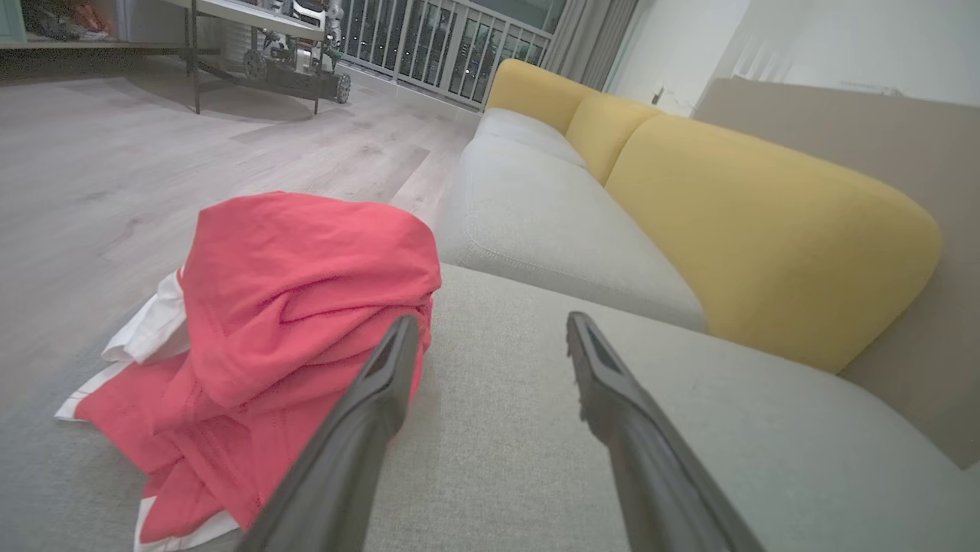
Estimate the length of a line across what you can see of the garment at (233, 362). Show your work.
Real span ≈ 19.7 cm
Edge pixels: (122, 452), (415, 216)
Span in pixels = √((415 - 122)² + (452 - 216)²) = 376 px
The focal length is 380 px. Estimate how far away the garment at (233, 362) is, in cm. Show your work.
Depth = focal length · real span / span in pixels = 380 · 19.7 / 376 = 19.9 cm
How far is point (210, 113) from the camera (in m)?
1.717
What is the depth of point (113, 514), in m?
0.179
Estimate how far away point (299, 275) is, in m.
0.198
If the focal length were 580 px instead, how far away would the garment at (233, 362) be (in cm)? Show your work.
Depth = focal length · real span / span in pixels = 580 · 19.7 / 376 = 30.4 cm
